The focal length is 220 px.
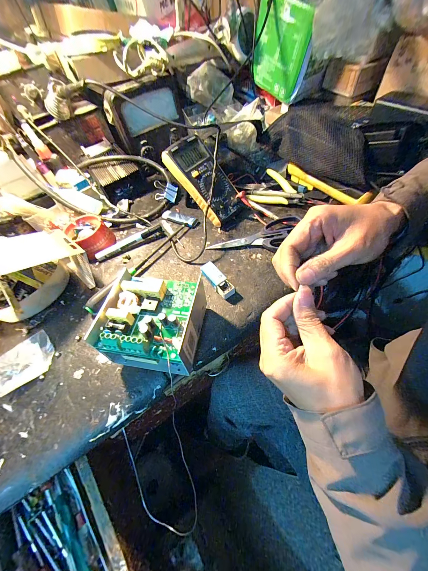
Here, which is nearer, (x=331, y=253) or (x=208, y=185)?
(x=331, y=253)

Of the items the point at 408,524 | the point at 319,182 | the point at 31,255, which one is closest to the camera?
the point at 408,524

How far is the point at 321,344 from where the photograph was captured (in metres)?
0.182

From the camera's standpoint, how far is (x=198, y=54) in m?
0.482

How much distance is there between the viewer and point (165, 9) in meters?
0.572

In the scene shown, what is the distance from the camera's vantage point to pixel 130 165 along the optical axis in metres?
0.527

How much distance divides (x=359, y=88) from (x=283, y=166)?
20.4 centimetres

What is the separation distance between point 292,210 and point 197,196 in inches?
7.59

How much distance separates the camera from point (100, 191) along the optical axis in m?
0.506

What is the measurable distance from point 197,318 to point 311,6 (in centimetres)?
53.7

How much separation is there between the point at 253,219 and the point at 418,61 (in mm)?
376

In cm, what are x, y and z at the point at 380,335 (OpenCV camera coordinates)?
(29.5, 8.8, 39.0)

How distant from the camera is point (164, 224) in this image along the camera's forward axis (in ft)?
1.538

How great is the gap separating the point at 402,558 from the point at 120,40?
0.807 metres

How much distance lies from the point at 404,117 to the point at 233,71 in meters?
0.398

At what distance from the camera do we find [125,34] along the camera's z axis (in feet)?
1.540

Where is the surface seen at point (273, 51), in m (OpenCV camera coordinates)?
(0.133, -0.523, 0.492)

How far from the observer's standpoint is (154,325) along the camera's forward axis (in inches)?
10.36

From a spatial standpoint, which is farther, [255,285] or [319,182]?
[319,182]

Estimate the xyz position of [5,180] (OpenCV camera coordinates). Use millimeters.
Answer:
(-454, -228, 480)

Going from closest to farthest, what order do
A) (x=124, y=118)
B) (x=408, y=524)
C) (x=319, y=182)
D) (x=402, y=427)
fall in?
(x=408, y=524), (x=402, y=427), (x=319, y=182), (x=124, y=118)

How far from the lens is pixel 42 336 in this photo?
342mm

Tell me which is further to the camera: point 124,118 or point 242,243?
point 124,118
